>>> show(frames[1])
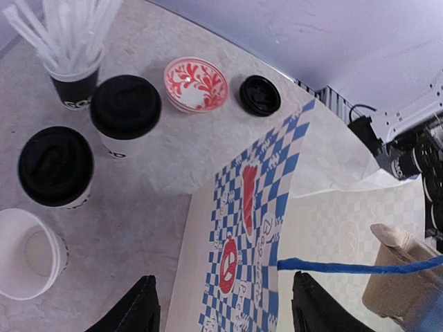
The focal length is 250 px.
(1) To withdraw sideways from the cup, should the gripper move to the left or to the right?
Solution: Right
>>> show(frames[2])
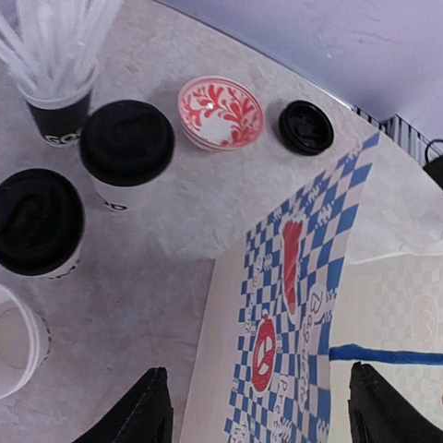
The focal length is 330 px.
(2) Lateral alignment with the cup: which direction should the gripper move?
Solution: Left
